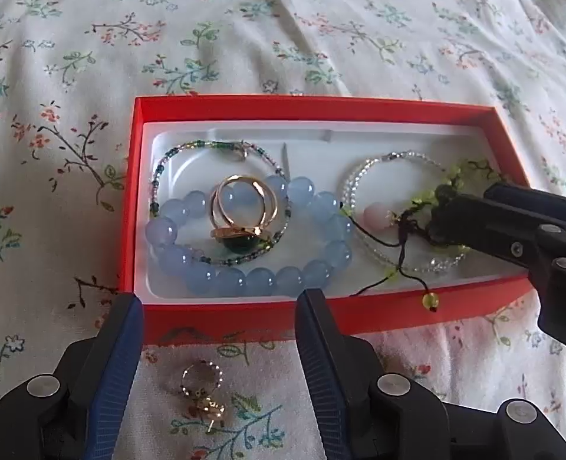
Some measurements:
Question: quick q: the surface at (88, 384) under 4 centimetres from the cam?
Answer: no

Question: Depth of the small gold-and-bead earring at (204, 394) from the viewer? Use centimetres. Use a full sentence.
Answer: The range from the camera to the small gold-and-bead earring at (204, 394) is 17.4 centimetres.

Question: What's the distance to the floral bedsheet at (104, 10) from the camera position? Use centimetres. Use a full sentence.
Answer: The floral bedsheet at (104, 10) has a depth from the camera of 28.4 centimetres.

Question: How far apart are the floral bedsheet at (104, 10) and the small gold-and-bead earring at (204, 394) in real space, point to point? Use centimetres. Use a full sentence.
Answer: distance from the floral bedsheet at (104, 10) to the small gold-and-bead earring at (204, 394) is roughly 28.2 centimetres

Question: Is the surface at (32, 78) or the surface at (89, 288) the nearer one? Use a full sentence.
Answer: Of the surface at (32, 78) and the surface at (89, 288), the lower depth value goes to the surface at (89, 288).

